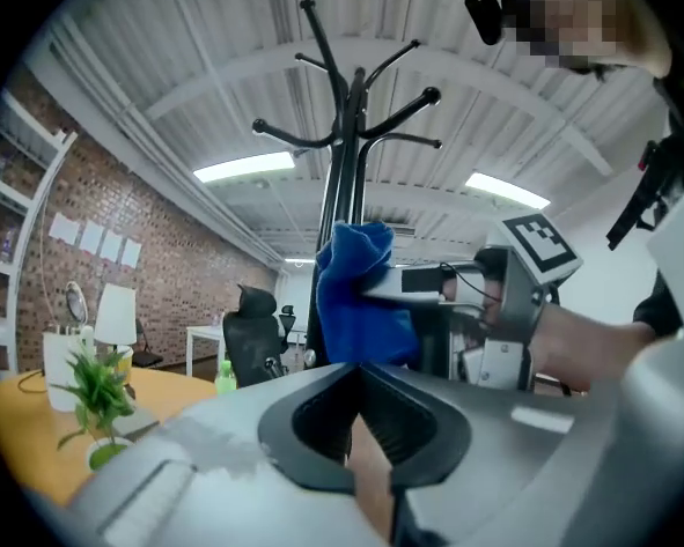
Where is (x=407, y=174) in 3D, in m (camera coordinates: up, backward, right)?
(1.348, -2.061, 0.864)

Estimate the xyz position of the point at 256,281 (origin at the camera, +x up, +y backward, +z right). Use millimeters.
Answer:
(-213, -4493, -2309)

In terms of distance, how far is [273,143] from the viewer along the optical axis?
5.793ft

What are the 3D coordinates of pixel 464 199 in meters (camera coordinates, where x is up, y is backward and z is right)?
(1.148, -2.177, 1.844)

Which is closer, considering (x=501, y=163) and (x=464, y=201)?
(x=501, y=163)

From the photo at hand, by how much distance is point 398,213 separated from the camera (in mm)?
2992

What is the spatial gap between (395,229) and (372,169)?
1.267 metres

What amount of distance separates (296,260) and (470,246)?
4.378 meters

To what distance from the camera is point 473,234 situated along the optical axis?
10.588ft

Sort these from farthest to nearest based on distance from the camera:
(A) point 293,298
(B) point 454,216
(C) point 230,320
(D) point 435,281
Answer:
1. (A) point 293,298
2. (B) point 454,216
3. (C) point 230,320
4. (D) point 435,281

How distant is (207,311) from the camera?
9.135ft

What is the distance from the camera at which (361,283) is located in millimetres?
143

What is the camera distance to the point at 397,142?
1.629m

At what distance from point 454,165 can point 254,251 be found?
4344 millimetres

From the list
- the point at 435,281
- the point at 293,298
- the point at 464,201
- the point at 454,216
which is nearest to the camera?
the point at 435,281

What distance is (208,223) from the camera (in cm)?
264.3

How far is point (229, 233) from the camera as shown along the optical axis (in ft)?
10.479

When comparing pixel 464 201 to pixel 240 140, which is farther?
pixel 464 201

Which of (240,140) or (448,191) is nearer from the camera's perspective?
(240,140)

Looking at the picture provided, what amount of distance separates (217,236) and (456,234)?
16.230 feet

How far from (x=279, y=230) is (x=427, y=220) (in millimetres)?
3097

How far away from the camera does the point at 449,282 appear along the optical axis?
11.5 cm

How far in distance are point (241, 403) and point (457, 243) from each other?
4688 millimetres
